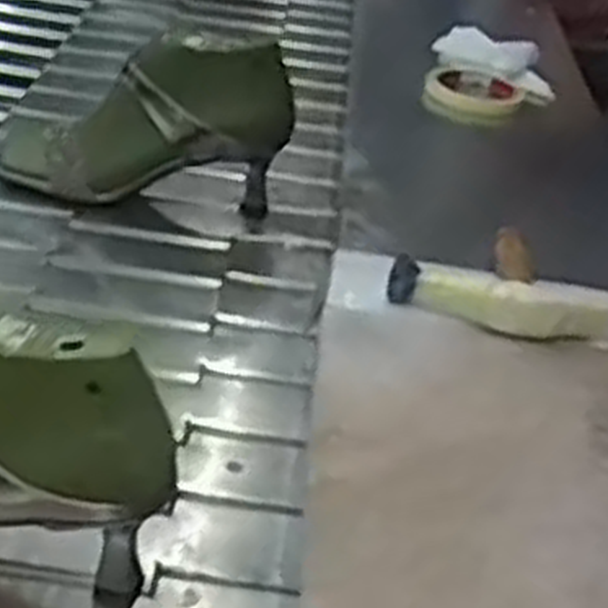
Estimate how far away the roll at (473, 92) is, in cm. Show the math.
Endpoints: (423, 83), (522, 105)
True span ≈ 9.9 cm
Span in the image = √((522 - 423)² + (105 - 83)²) = 101 px
Focal length ≈ 1210 px
Distance from the camera = focal length · true span / span in the image = 1210 · 9.9 / 101 = 118.6 cm
